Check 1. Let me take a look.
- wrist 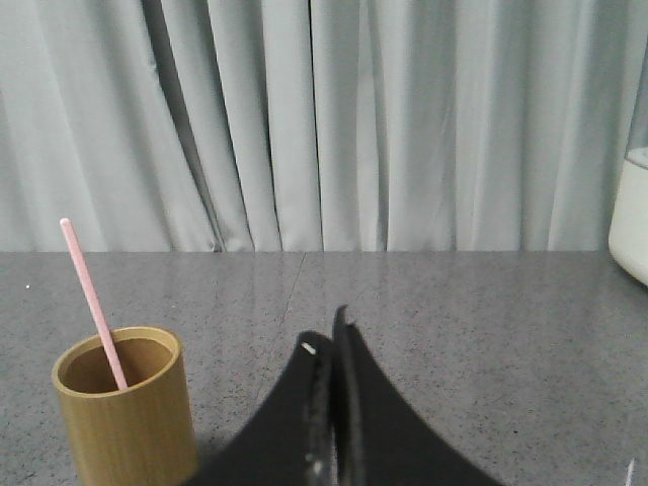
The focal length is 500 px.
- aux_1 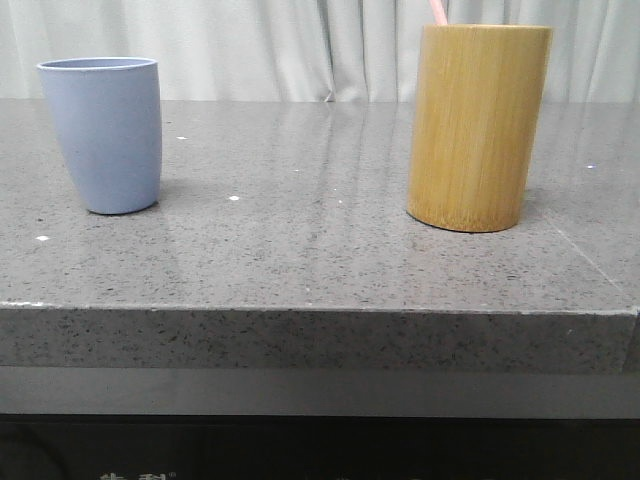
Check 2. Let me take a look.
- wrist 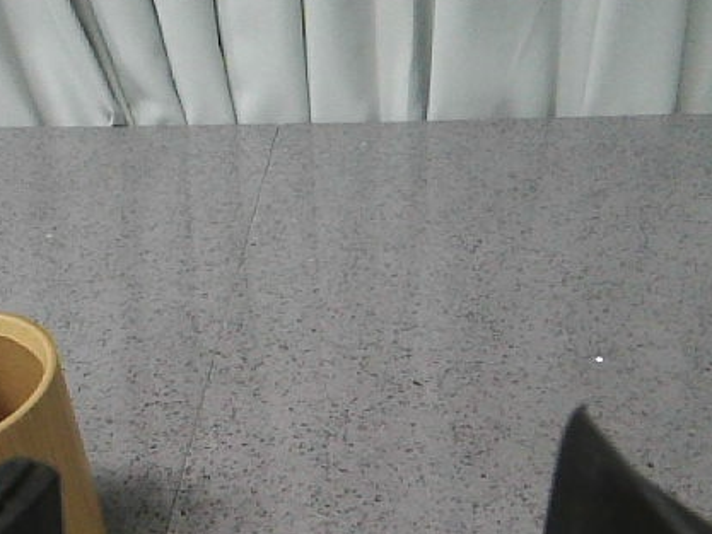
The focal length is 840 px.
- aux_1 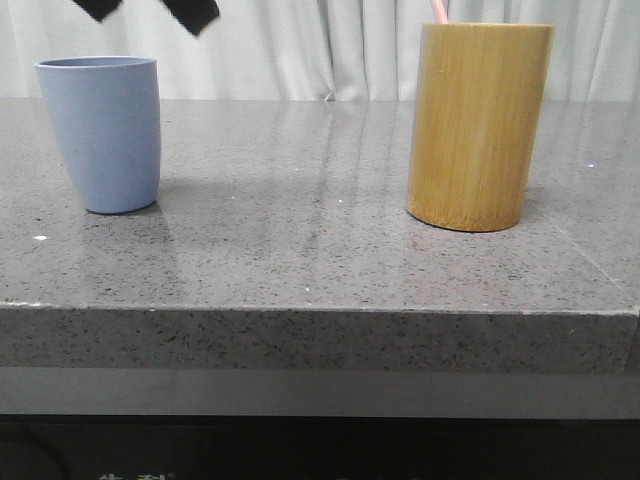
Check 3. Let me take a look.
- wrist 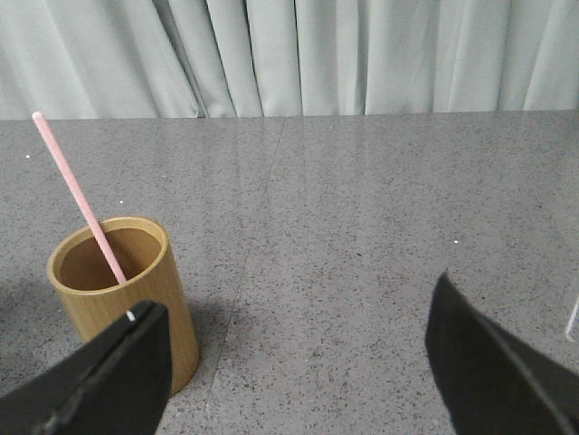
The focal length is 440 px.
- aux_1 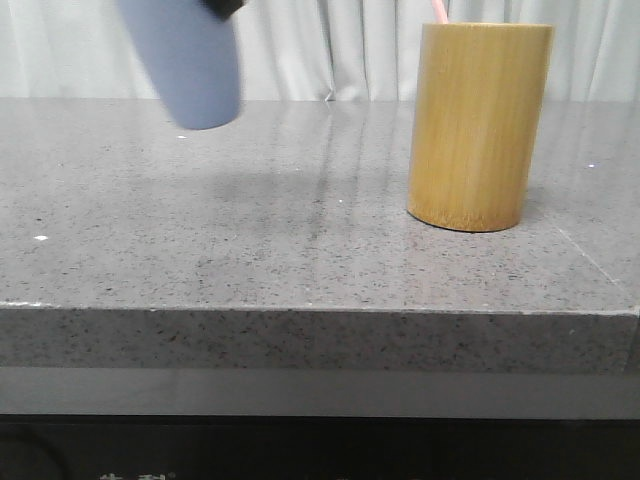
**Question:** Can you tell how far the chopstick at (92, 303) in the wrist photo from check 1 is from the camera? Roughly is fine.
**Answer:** 36 centimetres.

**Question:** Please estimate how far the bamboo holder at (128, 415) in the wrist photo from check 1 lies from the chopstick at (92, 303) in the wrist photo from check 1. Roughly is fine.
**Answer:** 9 centimetres.

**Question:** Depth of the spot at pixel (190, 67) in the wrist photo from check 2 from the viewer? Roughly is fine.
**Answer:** 76 centimetres.

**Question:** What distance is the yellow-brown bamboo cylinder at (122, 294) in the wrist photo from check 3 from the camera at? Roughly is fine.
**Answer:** 29 centimetres.

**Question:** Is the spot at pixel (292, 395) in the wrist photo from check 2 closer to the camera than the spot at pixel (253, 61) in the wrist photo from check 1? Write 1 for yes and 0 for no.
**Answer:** 1

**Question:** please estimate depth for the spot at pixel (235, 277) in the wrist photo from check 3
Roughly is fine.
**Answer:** 47 centimetres.

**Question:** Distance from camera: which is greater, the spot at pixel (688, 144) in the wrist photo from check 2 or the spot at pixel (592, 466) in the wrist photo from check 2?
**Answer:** The spot at pixel (688, 144) in the wrist photo from check 2.

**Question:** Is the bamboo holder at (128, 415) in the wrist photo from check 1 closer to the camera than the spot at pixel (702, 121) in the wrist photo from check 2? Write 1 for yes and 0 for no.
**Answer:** 1

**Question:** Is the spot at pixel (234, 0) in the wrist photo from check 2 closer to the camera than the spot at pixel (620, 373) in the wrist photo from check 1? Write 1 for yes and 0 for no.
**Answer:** 0

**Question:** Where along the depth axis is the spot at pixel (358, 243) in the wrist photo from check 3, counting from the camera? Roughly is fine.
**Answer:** 50 centimetres.

